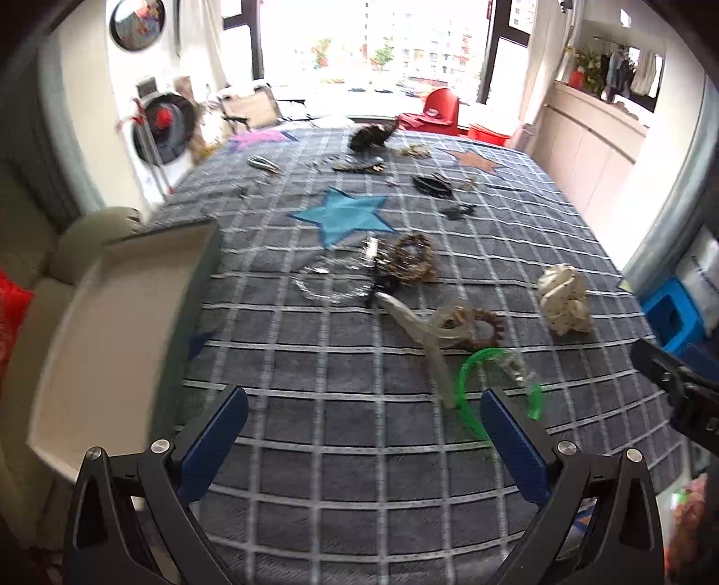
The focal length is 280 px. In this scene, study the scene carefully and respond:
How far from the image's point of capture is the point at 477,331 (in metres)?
0.229

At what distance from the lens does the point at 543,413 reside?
0.182m

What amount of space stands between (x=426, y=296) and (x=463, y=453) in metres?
0.141

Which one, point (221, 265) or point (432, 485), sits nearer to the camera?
point (432, 485)

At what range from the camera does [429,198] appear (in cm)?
35.5

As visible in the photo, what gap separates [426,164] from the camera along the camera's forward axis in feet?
1.423

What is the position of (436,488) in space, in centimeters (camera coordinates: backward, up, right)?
(-15.2, -12.0, 4.9)

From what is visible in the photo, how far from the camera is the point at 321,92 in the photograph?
1.654 meters

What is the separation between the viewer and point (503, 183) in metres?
0.416

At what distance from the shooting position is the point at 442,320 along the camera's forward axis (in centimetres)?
20.4

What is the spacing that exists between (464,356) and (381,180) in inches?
11.42

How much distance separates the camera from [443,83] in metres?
1.536

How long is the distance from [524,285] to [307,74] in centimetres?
223.1

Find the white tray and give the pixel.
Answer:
(104, 341)

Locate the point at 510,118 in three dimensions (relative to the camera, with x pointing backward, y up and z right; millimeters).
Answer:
(-1456, 1375, 1075)

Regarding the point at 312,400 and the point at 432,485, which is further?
the point at 312,400

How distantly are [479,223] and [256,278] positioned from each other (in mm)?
276

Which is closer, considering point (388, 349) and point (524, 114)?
point (388, 349)
